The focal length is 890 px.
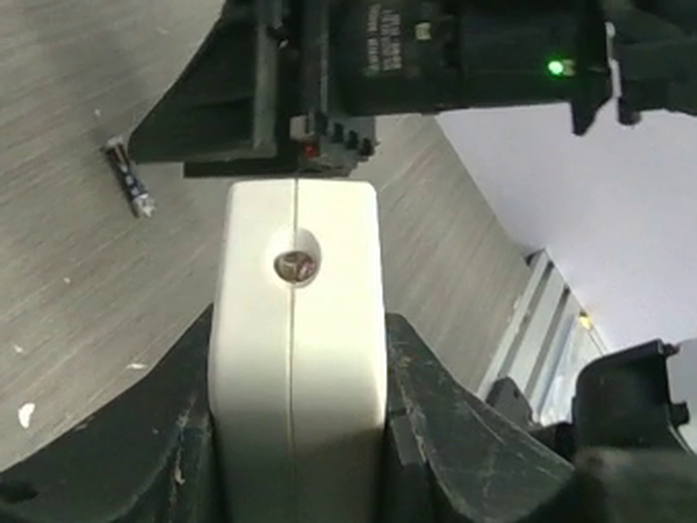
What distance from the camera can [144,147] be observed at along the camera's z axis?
1.347 feet

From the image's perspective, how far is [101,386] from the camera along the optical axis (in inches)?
15.39

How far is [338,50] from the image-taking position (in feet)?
1.254

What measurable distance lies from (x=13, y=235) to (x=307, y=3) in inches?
6.45

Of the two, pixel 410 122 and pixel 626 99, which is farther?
pixel 410 122

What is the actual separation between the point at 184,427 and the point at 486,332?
616 mm

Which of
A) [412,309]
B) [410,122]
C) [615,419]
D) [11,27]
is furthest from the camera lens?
[410,122]

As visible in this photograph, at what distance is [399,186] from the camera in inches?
26.95

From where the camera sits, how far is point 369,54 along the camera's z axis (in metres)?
0.379

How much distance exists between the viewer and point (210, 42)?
0.391m

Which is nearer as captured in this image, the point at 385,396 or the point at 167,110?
the point at 385,396

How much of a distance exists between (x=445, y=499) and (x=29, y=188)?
37.0 centimetres

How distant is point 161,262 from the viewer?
0.450 meters

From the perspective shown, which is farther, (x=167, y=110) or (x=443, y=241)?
(x=443, y=241)

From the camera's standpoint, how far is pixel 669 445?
0.486 meters

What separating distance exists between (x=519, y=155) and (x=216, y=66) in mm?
464

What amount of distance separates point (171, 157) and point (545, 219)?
19.47 inches

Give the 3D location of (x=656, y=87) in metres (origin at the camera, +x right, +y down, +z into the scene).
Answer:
(0.118, -0.067, 0.341)

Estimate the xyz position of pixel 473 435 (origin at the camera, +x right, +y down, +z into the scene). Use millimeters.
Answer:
(12, 17, 90)

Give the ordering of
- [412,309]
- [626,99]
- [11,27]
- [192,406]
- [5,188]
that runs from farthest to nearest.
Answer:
1. [412,309]
2. [11,27]
3. [5,188]
4. [626,99]
5. [192,406]

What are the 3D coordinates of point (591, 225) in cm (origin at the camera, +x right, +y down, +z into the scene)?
(21.9, -3.3, 81.2)

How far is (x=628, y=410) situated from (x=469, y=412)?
0.437m

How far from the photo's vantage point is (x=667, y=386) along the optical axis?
0.502 meters
